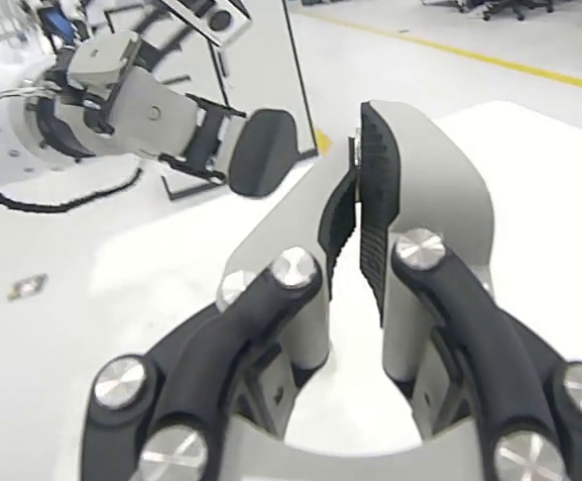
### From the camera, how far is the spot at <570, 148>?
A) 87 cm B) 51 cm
B)

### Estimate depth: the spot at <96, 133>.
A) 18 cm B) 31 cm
B)

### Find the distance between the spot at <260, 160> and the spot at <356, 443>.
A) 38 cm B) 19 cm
B)

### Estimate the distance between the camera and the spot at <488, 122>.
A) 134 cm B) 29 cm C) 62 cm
C)

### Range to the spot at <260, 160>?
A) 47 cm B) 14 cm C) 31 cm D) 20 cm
C)

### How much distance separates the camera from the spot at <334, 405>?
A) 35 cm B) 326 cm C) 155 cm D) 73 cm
A)

